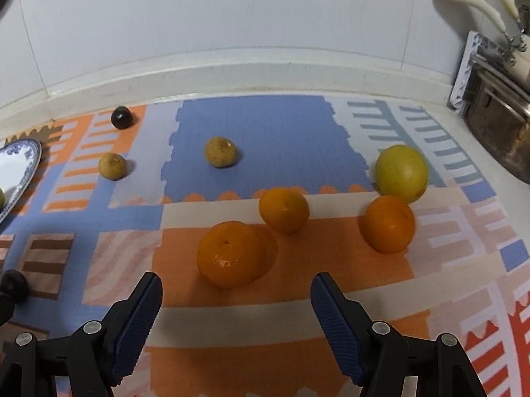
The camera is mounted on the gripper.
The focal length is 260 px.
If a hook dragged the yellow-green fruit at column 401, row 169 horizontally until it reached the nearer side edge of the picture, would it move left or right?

right

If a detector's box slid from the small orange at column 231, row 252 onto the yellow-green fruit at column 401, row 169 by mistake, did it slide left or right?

right

